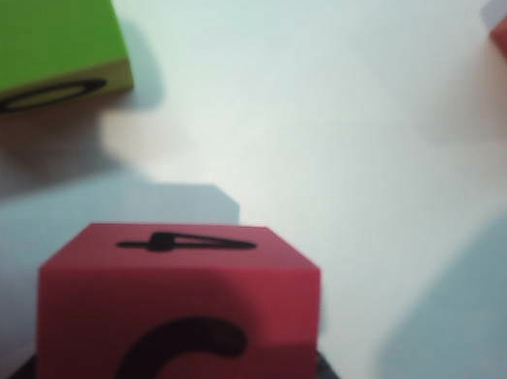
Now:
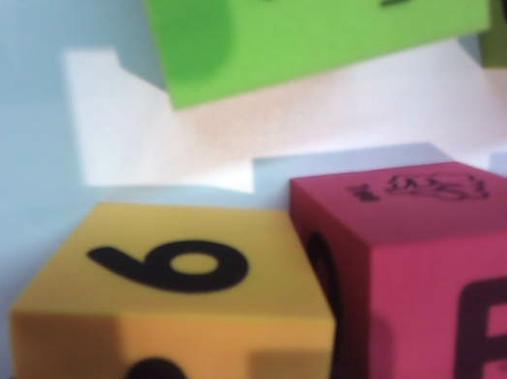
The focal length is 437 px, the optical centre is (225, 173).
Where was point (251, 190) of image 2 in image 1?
out of view
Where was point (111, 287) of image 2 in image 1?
out of view
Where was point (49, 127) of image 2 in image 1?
out of view
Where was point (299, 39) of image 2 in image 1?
out of view
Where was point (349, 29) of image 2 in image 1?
out of view
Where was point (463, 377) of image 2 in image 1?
out of view
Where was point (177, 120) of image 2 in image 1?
out of view
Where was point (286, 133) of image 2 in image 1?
out of view
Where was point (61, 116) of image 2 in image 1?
out of view
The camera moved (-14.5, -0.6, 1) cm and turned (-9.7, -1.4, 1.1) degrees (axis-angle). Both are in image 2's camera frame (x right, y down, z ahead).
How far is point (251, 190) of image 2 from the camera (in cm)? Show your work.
Same point in image 1: out of view, so can't triangulate
Depth by eye ≈ 12.3 cm
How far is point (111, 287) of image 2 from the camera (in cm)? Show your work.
Same point in image 1: out of view, so can't triangulate
Depth by eye ≈ 7.3 cm
